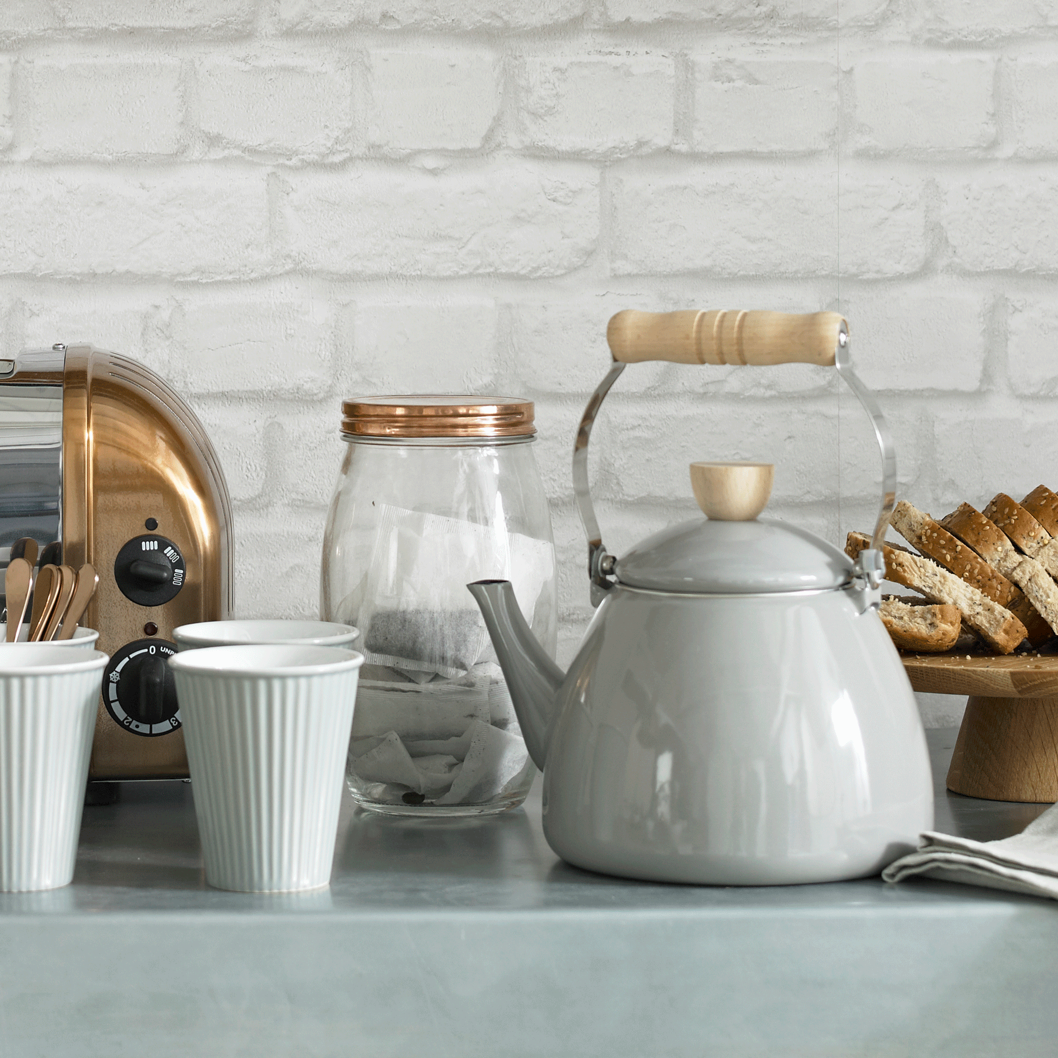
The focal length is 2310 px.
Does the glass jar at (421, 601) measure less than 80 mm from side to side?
no
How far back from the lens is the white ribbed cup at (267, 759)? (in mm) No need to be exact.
~999 mm
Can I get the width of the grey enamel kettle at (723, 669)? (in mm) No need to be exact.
~170 mm
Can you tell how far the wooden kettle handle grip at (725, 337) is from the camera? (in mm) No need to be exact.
~1055 mm
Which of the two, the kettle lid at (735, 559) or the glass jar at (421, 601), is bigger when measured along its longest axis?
the glass jar
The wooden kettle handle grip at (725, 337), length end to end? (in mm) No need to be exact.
~107 mm
